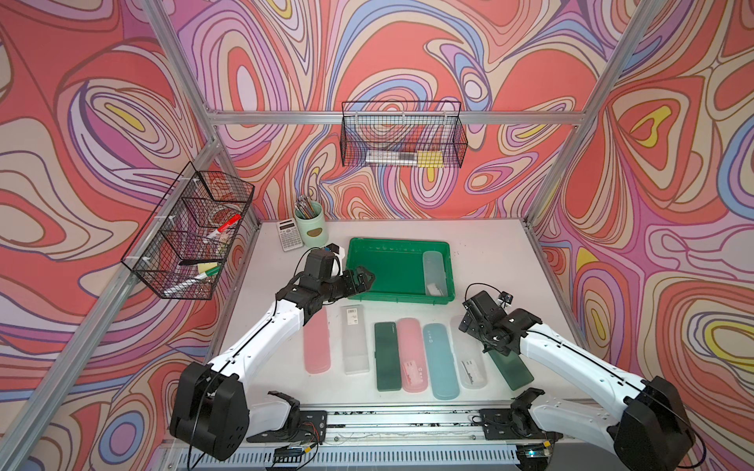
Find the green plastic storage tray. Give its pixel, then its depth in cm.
(396, 265), 110.2 cm
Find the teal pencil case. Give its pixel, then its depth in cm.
(443, 376), 82.2 cm
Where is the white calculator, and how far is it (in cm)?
(290, 237), 115.5 cm
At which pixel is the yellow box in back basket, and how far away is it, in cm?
(435, 157), 92.9 cm
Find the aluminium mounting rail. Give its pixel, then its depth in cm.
(444, 425), 77.3 cm
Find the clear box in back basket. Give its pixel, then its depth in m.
(375, 157), 0.833 m
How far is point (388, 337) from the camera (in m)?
0.889
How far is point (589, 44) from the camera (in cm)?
78.1
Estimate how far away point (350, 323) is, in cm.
91.1
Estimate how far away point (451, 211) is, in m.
1.246
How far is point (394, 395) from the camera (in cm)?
80.5
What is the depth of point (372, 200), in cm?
120.3
